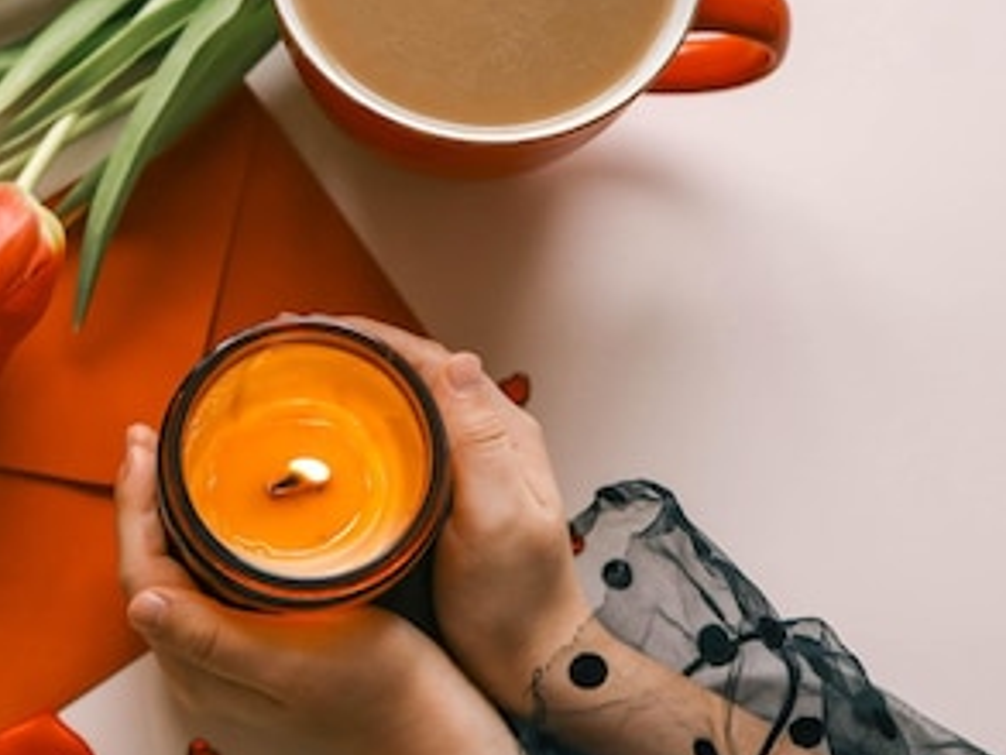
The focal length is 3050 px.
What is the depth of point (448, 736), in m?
0.774
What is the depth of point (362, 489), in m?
0.751
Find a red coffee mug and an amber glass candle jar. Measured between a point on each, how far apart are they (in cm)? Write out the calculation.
Red coffee mug: at (664, 32), depth ≈ 76.4 cm
Amber glass candle jar: at (300, 468), depth ≈ 74.5 cm
Gap in the image plane ≈ 14.3 cm
Depth gap = 76.4 − 74.5 = 1.9 cm
Total distance = √(gap in the image plane² + depth gap²) = √(14.3² + 1.9²) = 14.4 cm
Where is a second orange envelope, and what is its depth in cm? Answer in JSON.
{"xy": [53, 427], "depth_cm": 82.4}
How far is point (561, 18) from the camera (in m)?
0.766
